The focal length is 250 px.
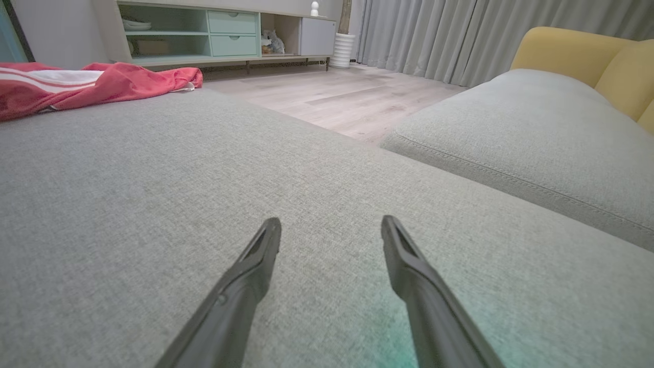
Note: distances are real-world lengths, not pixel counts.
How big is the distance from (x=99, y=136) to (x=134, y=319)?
203 millimetres

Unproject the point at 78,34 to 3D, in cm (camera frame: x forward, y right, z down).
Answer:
(145.9, -154.0, -105.3)

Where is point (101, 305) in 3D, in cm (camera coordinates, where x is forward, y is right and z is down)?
(9.5, -8.8, 4.0)

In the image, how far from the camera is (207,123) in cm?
26.0

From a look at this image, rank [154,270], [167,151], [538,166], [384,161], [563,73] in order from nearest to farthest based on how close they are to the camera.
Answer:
1. [154,270]
2. [167,151]
3. [384,161]
4. [538,166]
5. [563,73]

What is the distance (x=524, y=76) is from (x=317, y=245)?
1.66 m

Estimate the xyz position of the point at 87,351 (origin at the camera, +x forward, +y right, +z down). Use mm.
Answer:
(82, -83, 51)

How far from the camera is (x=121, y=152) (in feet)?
0.63

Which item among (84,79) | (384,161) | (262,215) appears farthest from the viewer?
(84,79)

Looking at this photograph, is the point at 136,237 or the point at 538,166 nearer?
the point at 136,237

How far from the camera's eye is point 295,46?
2.39 meters

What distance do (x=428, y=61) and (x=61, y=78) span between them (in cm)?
355.7

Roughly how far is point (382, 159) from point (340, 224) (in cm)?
11.5

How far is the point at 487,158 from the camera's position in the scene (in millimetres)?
380

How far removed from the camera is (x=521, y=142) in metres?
0.39

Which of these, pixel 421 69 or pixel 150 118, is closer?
pixel 150 118

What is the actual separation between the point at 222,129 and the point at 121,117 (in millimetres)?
110

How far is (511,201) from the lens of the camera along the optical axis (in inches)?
7.82

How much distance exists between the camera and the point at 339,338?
9.3 centimetres

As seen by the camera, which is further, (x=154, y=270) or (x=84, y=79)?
(x=84, y=79)

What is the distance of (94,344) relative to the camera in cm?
8.4

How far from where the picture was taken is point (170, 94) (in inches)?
13.75

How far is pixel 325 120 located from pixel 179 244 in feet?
4.68
